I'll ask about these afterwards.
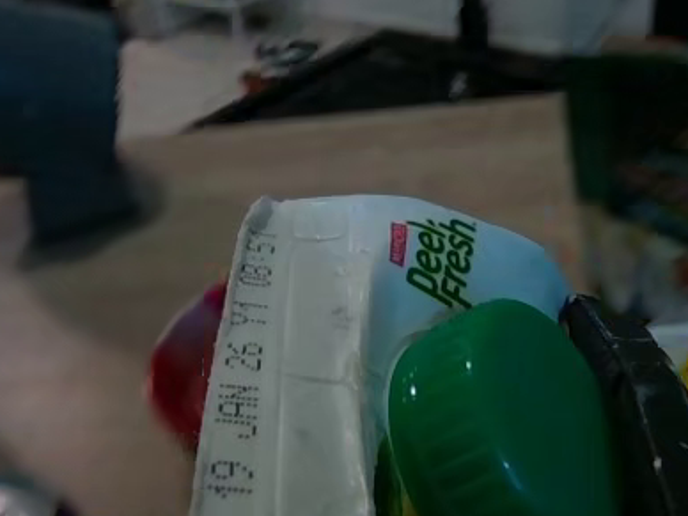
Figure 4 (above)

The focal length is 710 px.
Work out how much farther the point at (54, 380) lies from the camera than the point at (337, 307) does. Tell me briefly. Roughly 395 mm.
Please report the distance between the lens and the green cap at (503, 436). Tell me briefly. Roughly 63 mm.
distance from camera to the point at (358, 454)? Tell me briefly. That's 69 mm.
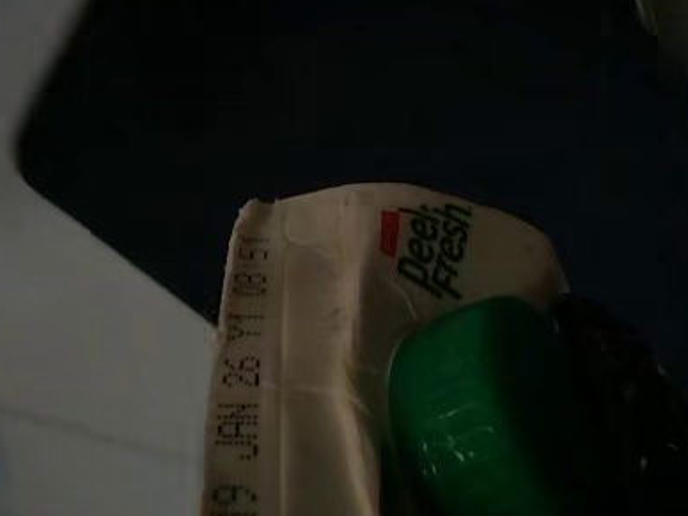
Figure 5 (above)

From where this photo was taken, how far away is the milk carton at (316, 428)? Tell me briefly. It's roughly 76 mm from the lens.
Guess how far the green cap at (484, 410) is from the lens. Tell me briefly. It's about 71 mm away.
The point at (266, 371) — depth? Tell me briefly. Estimated at 82 mm.
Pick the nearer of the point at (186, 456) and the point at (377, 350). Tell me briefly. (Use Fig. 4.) The point at (377, 350), it seems.
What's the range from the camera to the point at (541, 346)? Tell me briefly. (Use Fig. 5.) 77 mm from the camera.
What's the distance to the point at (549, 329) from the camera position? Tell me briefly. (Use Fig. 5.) The depth is 79 mm.
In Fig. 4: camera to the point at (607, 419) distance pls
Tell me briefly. Close to 70 mm.
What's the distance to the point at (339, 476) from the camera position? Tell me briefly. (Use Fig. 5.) The camera is 73 mm from the point at (339, 476).
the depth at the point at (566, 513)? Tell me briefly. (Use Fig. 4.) I'd estimate 62 mm.
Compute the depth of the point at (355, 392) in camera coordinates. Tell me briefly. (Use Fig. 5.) Close to 79 mm.
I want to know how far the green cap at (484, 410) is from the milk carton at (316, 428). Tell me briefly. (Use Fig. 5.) approx 18 mm
